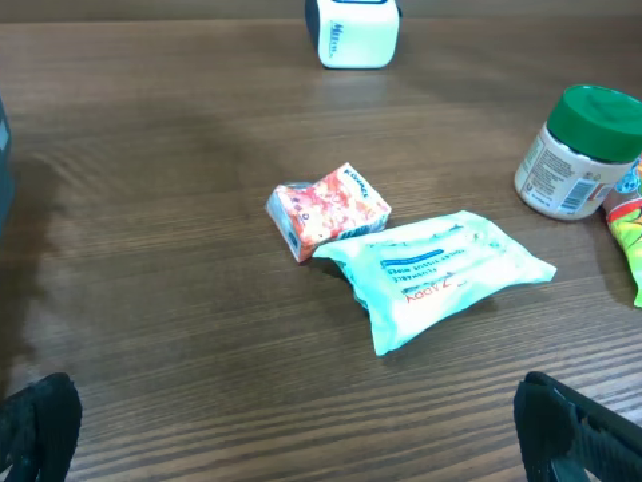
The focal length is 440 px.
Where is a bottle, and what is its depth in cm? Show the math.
Pixel: (602, 126)
Edge pixels: (543, 127), (623, 177)
Size in pixels = √((623 − 543)² + (177 − 127)²) = 94 px
Actual size ≈ 6.5 cm
Distance = focal length × actual size / size in pixels = 440 × 6.5 / 94 = 30.4 cm
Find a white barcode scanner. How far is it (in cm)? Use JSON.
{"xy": [352, 26], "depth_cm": 45.6}
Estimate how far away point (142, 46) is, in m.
0.485
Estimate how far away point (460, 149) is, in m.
0.402
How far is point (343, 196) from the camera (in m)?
0.295
